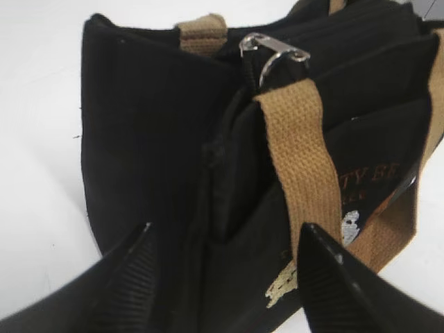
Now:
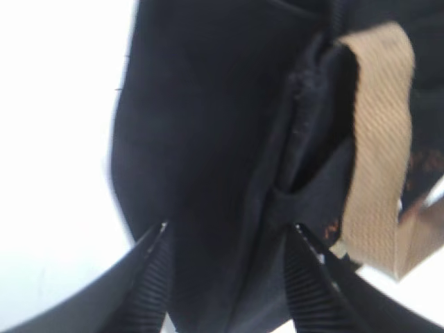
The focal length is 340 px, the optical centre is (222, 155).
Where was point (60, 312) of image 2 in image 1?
on the gripper
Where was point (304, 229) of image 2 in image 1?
on the gripper
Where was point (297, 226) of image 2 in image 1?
on the gripper
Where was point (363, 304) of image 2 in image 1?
on the gripper
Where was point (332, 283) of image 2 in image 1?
on the gripper
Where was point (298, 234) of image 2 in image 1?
on the gripper
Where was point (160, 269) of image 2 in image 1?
on the gripper
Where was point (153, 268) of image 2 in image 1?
on the gripper
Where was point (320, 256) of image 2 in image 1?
on the gripper
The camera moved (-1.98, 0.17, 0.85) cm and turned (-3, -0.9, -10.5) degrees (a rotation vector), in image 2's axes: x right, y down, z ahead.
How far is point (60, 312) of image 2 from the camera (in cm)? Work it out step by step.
In image 1: it moves with the camera, so can't triangulate
Depth ~ 6.8 cm
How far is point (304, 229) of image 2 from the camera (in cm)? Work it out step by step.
In image 1: it moves with the camera, so can't triangulate
Depth ~ 10.9 cm
